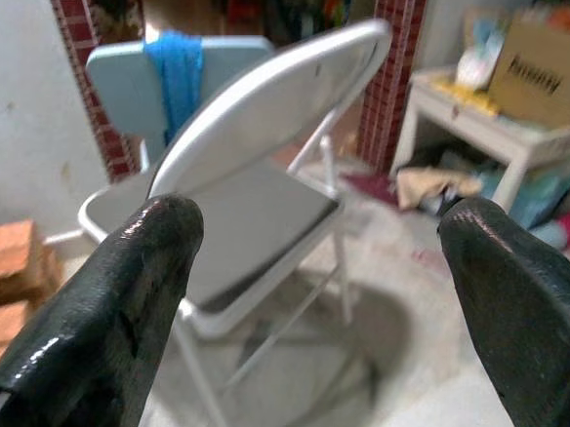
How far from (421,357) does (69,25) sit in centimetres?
105.4

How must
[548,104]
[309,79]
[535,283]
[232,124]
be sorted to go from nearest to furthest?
[535,283], [232,124], [309,79], [548,104]

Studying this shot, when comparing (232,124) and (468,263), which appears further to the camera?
(232,124)

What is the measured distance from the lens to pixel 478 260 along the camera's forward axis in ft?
0.27

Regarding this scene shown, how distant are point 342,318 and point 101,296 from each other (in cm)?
96.7

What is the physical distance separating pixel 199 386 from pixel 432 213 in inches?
35.94

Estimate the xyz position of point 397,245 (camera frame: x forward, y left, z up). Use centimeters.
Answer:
(117.7, -33.7, -9.5)

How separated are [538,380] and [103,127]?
1026mm

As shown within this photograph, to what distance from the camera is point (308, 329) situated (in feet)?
3.14

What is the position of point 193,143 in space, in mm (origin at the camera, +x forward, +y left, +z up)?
(332, 77, 59)

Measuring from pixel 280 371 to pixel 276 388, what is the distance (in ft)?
0.12

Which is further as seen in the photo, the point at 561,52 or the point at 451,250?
the point at 561,52

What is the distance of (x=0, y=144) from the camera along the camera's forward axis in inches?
35.10

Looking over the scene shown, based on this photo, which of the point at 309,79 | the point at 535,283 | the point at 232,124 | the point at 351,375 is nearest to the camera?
the point at 535,283

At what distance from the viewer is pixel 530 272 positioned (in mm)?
69

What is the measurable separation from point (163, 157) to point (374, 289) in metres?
0.82

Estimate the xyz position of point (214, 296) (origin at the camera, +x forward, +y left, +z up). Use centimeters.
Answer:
(56.3, 10.1, -11.9)

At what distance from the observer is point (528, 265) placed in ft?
0.23

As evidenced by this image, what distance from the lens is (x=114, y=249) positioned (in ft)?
0.23

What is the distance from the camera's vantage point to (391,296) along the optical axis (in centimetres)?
103.1

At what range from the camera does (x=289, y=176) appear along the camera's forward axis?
786mm

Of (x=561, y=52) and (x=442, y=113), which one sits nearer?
(x=561, y=52)

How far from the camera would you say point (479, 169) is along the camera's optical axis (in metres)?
1.20
